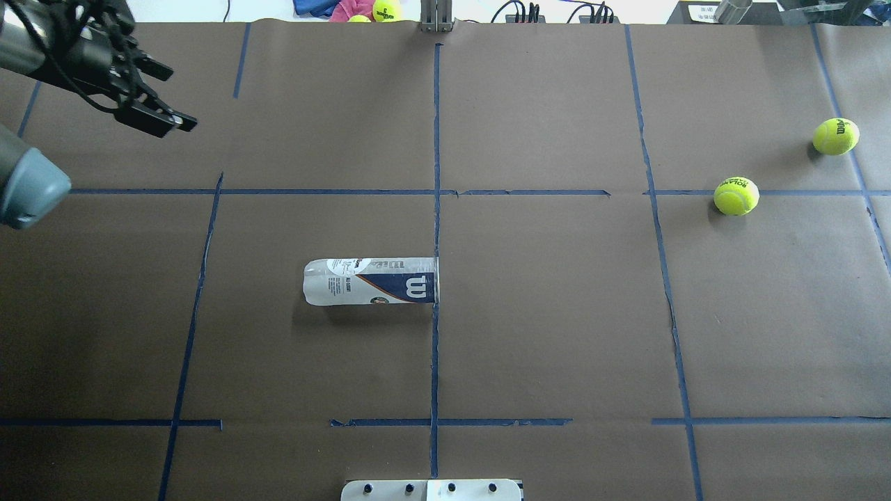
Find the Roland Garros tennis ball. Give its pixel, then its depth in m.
(734, 195), 0.837 m
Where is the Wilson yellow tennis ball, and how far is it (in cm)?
(833, 136), 89.0 cm
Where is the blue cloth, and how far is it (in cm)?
(303, 8), 117.4 cm
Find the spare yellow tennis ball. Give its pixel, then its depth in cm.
(383, 10), 111.8 cm
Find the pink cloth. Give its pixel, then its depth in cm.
(346, 9), 116.0 cm
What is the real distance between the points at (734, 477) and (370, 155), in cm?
80.4
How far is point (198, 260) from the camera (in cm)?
84.8
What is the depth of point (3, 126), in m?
0.93
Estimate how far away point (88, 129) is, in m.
0.94
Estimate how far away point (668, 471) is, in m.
0.73
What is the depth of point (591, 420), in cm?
75.9
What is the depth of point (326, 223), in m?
0.87
